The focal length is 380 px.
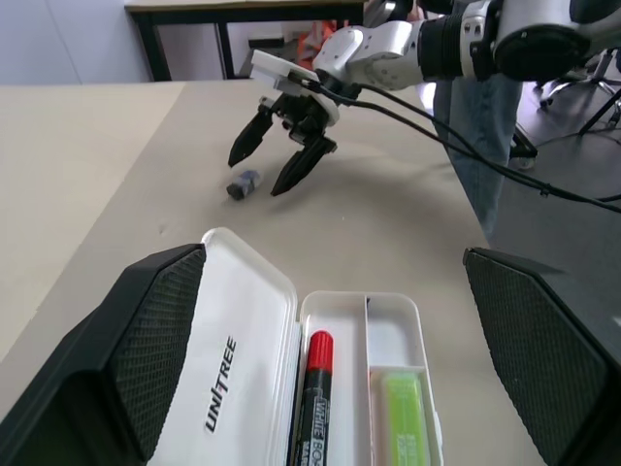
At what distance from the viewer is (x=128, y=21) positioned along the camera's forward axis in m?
1.086

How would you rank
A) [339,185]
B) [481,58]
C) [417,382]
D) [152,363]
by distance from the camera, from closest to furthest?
1. [152,363]
2. [417,382]
3. [481,58]
4. [339,185]

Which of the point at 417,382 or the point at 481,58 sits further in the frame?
the point at 481,58

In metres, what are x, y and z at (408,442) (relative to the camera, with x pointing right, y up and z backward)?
(0.055, -0.115, -0.209)

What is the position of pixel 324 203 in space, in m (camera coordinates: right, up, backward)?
(0.017, 0.032, -0.399)

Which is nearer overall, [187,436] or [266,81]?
[187,436]

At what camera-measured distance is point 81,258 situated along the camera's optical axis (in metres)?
0.358

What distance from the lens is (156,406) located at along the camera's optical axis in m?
0.073

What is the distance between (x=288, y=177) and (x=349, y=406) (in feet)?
0.737

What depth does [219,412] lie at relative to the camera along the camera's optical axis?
197 mm

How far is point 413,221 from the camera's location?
0.371m

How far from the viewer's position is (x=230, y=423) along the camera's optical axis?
19.8cm

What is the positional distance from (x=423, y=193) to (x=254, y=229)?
180 mm

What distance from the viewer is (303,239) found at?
14.18 inches

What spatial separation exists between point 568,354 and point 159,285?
7.4cm

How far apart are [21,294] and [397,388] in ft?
1.054

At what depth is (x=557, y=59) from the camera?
0.951 ft

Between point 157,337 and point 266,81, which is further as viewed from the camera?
point 266,81

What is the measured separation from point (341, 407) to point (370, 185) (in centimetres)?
24.6

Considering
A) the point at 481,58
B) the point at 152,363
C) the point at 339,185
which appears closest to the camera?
the point at 152,363

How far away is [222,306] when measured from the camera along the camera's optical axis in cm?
23.2

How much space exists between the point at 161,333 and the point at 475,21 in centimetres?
35.3

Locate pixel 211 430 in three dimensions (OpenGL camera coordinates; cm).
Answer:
(-4.8, -9.8, -18.8)
